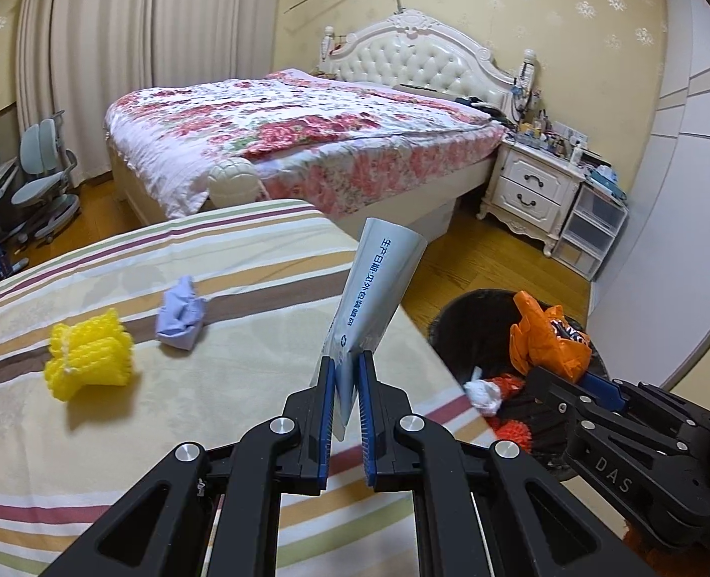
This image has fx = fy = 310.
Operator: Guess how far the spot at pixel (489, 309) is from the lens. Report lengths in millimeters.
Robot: 407 millimeters
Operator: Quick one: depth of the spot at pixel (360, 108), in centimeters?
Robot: 99.2 centimeters
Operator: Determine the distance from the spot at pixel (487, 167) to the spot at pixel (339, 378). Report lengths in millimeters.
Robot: 1783 millimeters
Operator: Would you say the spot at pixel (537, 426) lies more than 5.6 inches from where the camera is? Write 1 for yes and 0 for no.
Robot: 1
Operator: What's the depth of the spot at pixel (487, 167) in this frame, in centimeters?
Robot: 155.3 centimeters
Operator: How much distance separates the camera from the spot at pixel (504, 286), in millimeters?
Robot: 1332 millimeters
